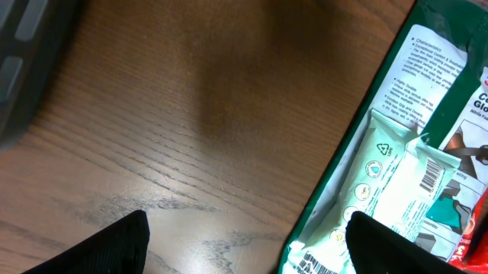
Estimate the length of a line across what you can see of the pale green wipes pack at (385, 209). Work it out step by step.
Actual size ≈ 7.0 cm
Endpoints: (341, 187), (420, 228)
Size in pixels = √((420 - 341)² + (228 - 187)²) = 89 px
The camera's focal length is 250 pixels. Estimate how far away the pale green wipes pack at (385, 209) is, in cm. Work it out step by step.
Depth = focal length × actual size / size in pixels = 250 × 7.0 / 89 = 19.7 cm
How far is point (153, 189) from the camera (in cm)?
19.8
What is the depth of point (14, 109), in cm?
15.1
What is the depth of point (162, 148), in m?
0.195
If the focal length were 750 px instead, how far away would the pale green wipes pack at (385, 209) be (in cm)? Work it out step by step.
Depth = focal length × actual size / size in pixels = 750 × 7.0 / 89 = 59.0 cm
